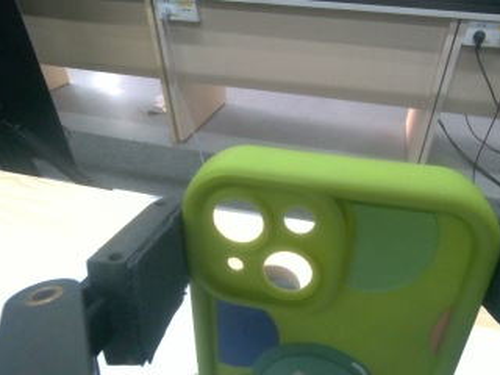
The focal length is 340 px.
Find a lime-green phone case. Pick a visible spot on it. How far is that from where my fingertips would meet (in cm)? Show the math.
Where the fingertips would meet: at (320, 207), depth ≈ 11.2 cm
Lime-green phone case: at (341, 286), depth ≈ 8.8 cm
Forward = object depth − fingertip depth = 8.8 − 11.2 = -2.4 cm
Right of the fingertips ≈ 0.4 cm
Down from the fingertips ≈ 1.9 cm
Total distance = √(forward² + right² + down²) = √((-2.4)² + 0.4² + 1.9²) = 3.1 cm
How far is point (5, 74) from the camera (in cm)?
111.7
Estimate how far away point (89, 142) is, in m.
1.736
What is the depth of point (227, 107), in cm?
215.2
